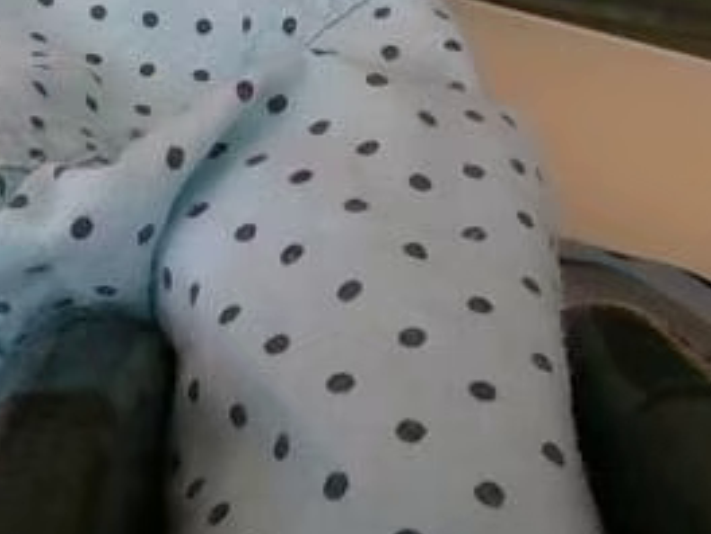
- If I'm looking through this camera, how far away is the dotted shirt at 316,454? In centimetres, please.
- It's about 6.9 cm away.
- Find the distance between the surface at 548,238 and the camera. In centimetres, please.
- It's about 9.3 cm away.
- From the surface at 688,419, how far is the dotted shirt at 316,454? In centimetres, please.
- roughly 2.4 cm
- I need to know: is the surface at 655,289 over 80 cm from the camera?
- No
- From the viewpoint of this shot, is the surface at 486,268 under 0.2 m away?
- Yes
